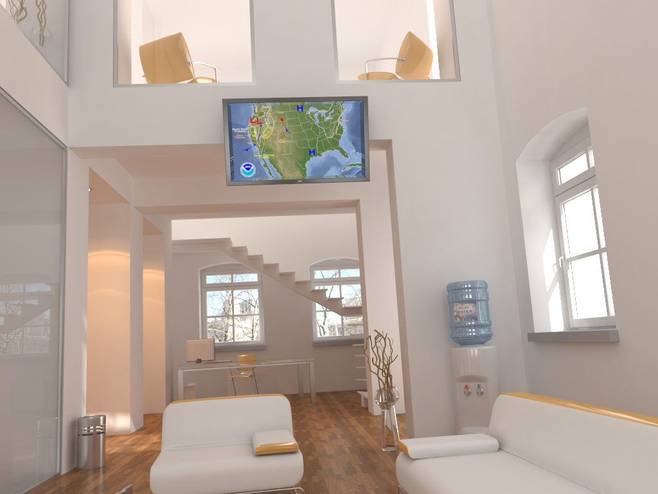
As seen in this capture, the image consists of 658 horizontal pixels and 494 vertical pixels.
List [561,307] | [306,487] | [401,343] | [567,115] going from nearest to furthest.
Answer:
[306,487] < [567,115] < [561,307] < [401,343]

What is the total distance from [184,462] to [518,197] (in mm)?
3778

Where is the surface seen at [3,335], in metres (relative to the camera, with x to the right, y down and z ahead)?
(-2.33, 0.63, 4.09)

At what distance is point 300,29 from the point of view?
5.85 meters

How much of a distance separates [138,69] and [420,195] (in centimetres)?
307

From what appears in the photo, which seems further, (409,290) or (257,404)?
(409,290)

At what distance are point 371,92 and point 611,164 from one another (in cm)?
261

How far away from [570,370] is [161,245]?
7211 millimetres

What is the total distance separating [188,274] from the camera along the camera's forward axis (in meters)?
11.7

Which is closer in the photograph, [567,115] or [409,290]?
[567,115]

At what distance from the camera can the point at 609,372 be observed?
4041 mm

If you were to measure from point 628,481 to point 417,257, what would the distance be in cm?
350

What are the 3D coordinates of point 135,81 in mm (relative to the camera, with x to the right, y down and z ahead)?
(-1914, -1640, 5647)

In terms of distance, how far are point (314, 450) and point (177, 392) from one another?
658 cm

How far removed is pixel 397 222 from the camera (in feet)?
18.5

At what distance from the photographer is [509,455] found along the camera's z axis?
3103mm

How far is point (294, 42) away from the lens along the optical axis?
19.1 ft

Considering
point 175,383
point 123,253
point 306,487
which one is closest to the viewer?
point 306,487

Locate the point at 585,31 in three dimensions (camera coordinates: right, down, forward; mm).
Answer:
(1874, -1578, 4170)

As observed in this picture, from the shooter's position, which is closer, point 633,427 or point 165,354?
point 633,427

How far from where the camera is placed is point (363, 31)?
593 centimetres

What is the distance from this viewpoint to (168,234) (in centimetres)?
1021

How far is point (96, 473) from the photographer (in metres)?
4.99
